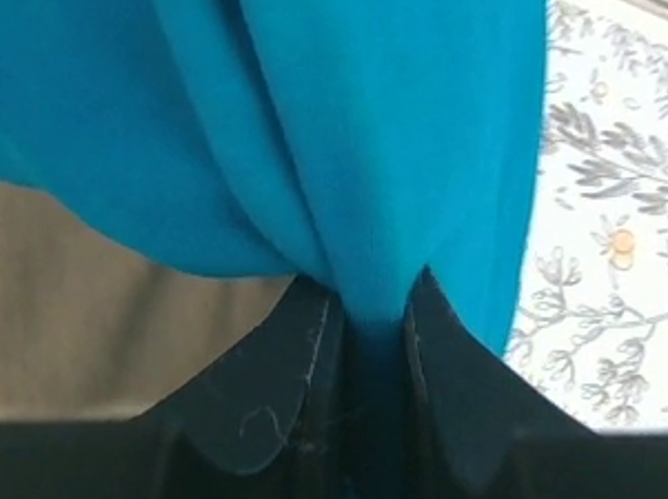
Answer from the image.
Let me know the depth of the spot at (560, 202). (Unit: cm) 36.7 cm
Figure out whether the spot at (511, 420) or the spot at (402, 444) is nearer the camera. The spot at (511, 420)
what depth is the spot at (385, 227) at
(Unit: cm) 11.8 cm
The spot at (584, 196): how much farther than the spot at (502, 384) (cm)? 28.1 cm
